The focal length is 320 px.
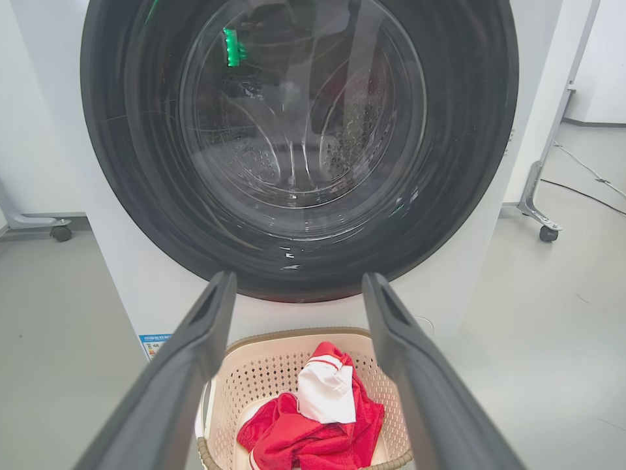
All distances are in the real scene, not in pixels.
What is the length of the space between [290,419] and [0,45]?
1.13m

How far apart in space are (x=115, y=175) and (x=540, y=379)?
79.4 cm

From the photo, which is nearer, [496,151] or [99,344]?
[496,151]

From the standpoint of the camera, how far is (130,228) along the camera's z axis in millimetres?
427

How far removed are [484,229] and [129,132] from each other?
48.8 centimetres

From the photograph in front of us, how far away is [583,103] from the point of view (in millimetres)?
2683

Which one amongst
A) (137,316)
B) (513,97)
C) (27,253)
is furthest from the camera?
(27,253)

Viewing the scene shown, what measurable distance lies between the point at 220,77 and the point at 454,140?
28.2 centimetres

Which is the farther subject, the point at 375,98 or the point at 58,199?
the point at 58,199

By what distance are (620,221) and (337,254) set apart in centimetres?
135.3

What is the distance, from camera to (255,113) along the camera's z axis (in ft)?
1.34

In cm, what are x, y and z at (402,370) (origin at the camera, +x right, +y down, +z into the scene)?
(2.0, 3.1, 7.3)

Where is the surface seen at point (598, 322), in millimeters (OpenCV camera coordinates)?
(677, 208, 754)

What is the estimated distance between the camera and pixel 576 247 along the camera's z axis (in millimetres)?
1042

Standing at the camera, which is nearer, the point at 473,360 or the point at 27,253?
the point at 473,360

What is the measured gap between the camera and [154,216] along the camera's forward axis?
38.9cm

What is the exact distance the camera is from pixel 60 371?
2.018ft

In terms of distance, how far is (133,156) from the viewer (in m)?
0.35

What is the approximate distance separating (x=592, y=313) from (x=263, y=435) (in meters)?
0.83

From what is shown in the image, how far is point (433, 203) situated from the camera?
40.3 cm

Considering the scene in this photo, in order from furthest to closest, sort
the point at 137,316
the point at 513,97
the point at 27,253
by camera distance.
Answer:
the point at 27,253, the point at 137,316, the point at 513,97

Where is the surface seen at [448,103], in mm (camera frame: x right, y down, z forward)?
(152, -146, 357)

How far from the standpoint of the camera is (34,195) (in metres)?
0.99
